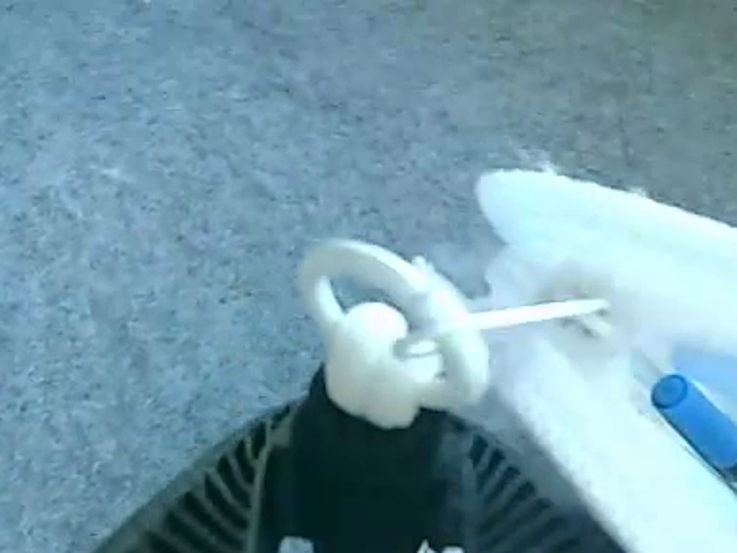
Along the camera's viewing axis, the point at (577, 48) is 41 cm out.
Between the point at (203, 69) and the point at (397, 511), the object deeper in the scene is the point at (203, 69).
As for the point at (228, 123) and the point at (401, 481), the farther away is the point at (228, 123).
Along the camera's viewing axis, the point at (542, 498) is 10 cm out.
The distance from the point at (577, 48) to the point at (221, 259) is 21 cm.
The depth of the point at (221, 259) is 32 cm.
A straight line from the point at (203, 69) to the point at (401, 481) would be 31 cm long.
